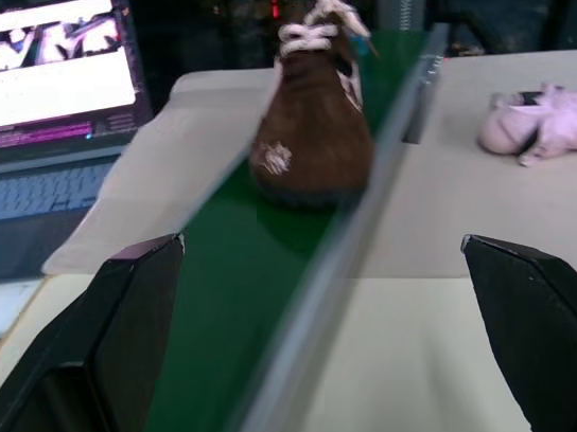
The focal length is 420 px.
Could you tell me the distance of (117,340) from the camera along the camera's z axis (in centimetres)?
6.6

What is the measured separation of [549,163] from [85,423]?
374 millimetres

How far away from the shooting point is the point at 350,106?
0.707ft

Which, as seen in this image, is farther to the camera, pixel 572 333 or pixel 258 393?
pixel 258 393

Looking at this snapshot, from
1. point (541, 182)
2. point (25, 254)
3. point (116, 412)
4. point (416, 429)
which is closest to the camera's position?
point (116, 412)

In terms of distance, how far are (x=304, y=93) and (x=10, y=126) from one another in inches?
20.73

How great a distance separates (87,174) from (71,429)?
0.531m

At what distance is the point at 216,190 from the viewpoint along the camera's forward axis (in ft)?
0.774

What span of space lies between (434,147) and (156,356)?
0.341 meters

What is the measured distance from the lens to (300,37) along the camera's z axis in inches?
9.09

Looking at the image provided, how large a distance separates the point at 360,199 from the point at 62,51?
20.47 inches

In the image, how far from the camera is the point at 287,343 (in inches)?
5.69

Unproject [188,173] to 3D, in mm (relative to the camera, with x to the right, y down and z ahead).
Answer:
(-89, -38, 372)

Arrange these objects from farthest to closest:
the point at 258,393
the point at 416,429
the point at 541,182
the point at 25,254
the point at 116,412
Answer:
the point at 25,254 → the point at 541,182 → the point at 416,429 → the point at 258,393 → the point at 116,412

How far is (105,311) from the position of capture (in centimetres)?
6.5

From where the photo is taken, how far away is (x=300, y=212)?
21.1 centimetres

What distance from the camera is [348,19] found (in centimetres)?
24.6

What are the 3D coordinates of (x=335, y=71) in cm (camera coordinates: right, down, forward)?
(2.5, -7.6, 22.1)

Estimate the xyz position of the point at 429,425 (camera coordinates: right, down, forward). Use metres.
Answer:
(0.065, 0.097, 0.188)

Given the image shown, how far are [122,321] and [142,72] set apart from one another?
56.1 centimetres

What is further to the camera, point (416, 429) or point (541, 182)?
point (541, 182)

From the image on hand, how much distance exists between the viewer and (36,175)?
0.550m
